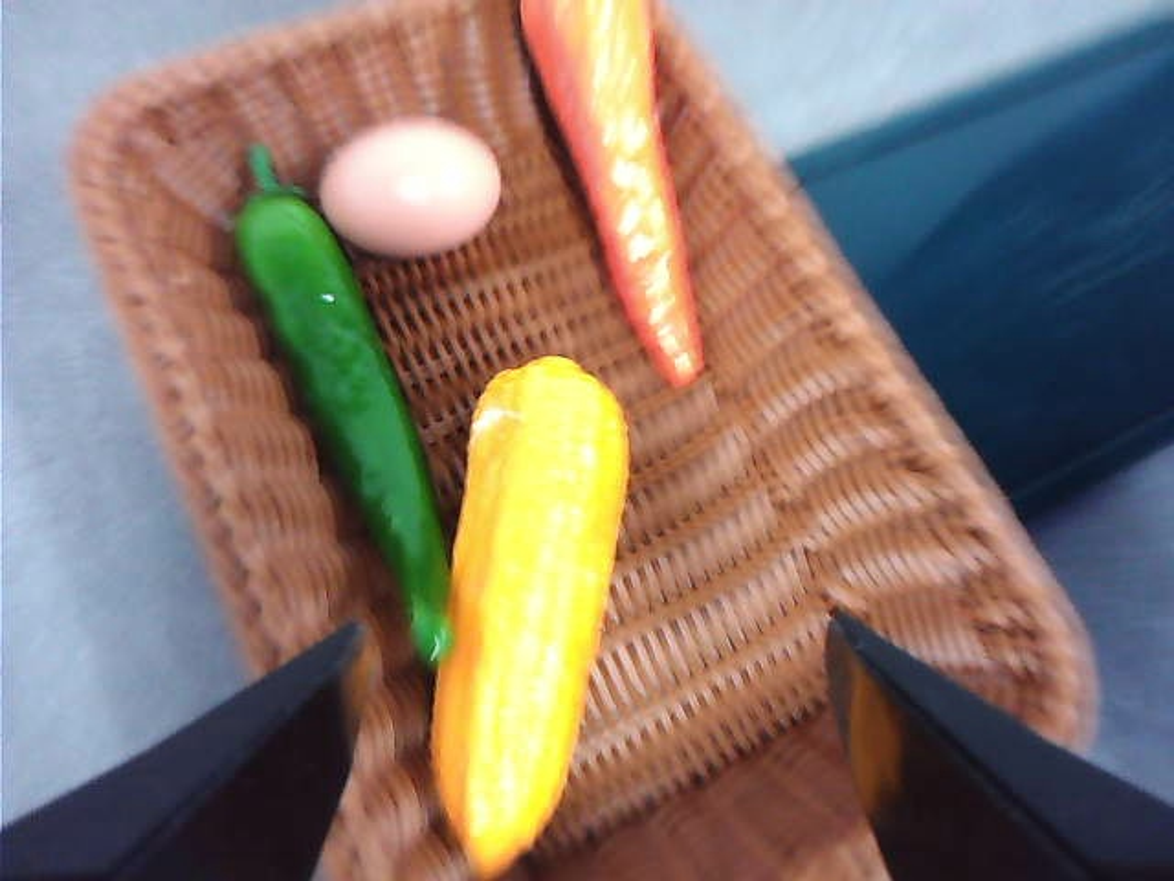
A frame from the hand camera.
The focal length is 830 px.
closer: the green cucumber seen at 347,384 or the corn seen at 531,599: the corn
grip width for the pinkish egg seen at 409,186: 5.9 cm
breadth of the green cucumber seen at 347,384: 3.0 cm
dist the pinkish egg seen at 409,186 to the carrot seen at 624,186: 6.9 cm
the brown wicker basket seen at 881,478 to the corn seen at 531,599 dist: 11.2 cm
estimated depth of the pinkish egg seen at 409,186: 26.8 cm
